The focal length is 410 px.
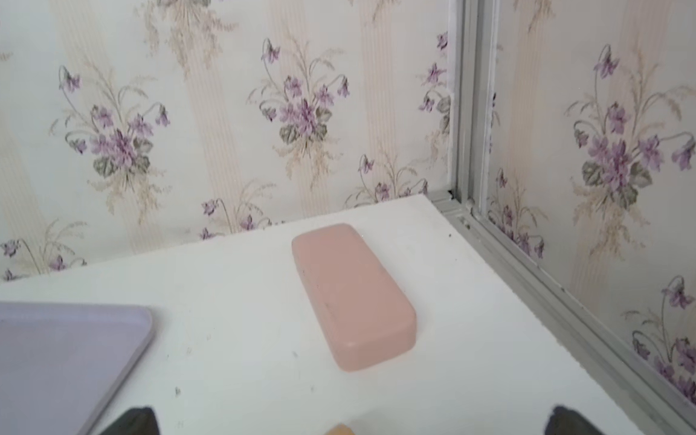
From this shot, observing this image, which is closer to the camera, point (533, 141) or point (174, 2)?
point (174, 2)

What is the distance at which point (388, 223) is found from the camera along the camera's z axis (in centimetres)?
49.8

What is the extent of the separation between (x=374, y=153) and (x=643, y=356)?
35.3 cm

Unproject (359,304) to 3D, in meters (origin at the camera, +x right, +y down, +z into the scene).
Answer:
(0.010, 0.066, 0.341)

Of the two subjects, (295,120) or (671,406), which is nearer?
(671,406)

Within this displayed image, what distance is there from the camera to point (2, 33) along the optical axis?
40.4 centimetres

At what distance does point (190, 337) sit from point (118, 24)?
1.040ft

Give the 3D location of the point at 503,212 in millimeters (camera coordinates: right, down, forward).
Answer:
(210, -8, 551)

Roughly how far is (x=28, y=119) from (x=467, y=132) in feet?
1.732

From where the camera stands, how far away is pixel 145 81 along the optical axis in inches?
17.85

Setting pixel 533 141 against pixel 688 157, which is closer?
pixel 688 157

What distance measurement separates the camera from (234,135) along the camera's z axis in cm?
50.1

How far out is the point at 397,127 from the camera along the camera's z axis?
1.807 feet

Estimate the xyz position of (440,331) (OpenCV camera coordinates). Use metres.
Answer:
(0.078, 0.089, 0.349)

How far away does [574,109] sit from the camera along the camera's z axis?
401 millimetres

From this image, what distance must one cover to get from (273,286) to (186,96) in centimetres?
23.3

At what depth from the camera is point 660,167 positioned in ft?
1.074

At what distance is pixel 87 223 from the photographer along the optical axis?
1.622ft

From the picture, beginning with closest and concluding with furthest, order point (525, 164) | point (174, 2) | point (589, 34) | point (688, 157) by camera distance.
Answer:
point (688, 157), point (589, 34), point (174, 2), point (525, 164)

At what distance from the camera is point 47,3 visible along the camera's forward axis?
40.3 cm

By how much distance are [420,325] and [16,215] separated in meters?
0.475

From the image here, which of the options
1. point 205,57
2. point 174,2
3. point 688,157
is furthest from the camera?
point 205,57

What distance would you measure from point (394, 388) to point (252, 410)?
4.12 inches
